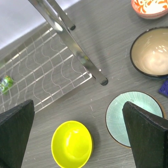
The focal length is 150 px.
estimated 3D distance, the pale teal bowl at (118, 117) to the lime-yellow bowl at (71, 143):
151 millimetres.
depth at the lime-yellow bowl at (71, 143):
403 millimetres.
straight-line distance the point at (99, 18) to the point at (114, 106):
332 millimetres.
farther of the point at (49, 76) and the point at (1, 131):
The point at (49, 76).
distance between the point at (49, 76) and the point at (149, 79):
328 millimetres.
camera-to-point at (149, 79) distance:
386 millimetres.
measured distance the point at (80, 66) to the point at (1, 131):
415 millimetres.
